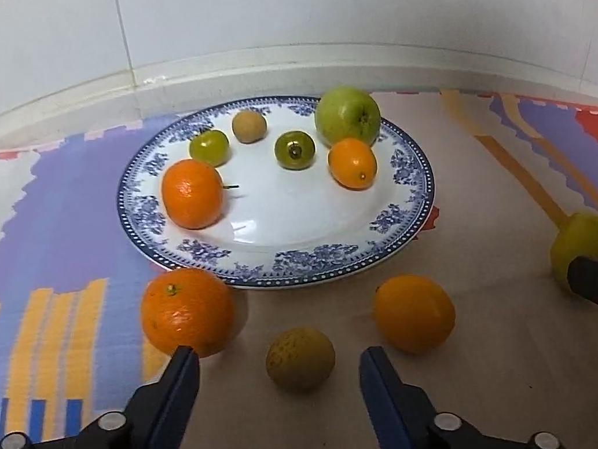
The distance between the lens and the green apple near (348, 116) is 9.1 inches.
The span of the small brownish fruit near (300, 358) from edge to edge is 1.1 inches.
The depth at the small brownish fruit near (300, 358) is 5.2 inches.
The depth at the blue-patterned plate near (405, 217) is 7.7 inches.
